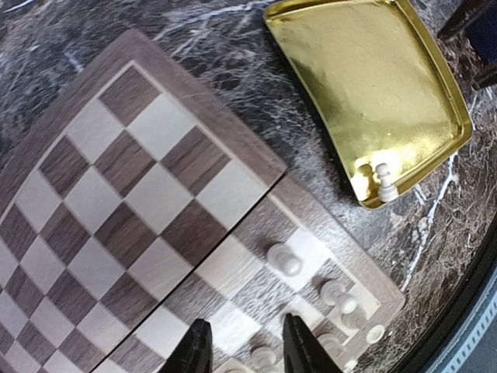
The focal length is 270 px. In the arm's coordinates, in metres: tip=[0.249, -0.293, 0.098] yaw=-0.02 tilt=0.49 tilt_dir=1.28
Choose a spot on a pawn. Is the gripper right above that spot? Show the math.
Pawn: at (387, 192)
Going straight down, the gripper lands at: (233, 283)
Error right in the image ~ 0.115 m
Error up in the image ~ 0.053 m
Image right, in the arm's axes = (cos(yaw), sin(yaw)) = (cos(-0.02), sin(-0.02)) = (1.000, -0.020)
Image up, in the arm's axes = (-sin(yaw), cos(yaw)) = (0.020, 1.000)
Move = error right * image right + error up * image up = 0.115 * (1.000, -0.020) + 0.053 * (0.020, 1.000) = (0.116, 0.051) m
Goal = tip + move = (0.249, -0.293) + (0.116, 0.051) = (0.365, -0.242) m
Length of the move = sqrt(0.116**2 + 0.051**2) = 0.127 m
Lined up (within 0.02 m)? 0.127 >= 0.02, so no
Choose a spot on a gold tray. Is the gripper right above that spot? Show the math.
Gold tray: at (371, 69)
Going straight down, the gripper lands at: (233, 283)
Error right in the image ~ 0.122 m
Error up in the image ~ 0.157 m
Image right, in the arm's axes = (cos(yaw), sin(yaw)) = (cos(-0.02), sin(-0.02)) = (1.000, -0.020)
Image up, in the arm's axes = (-sin(yaw), cos(yaw)) = (0.020, 1.000)
Move = error right * image right + error up * image up = 0.122 * (1.000, -0.020) + 0.157 * (0.020, 1.000) = (0.125, 0.155) m
Goal = tip + move = (0.249, -0.293) + (0.125, 0.155) = (0.374, -0.138) m
Length of the move = sqrt(0.125**2 + 0.155**2) = 0.199 m
Lined up (within 0.02 m)? 0.199 >= 0.02, so no
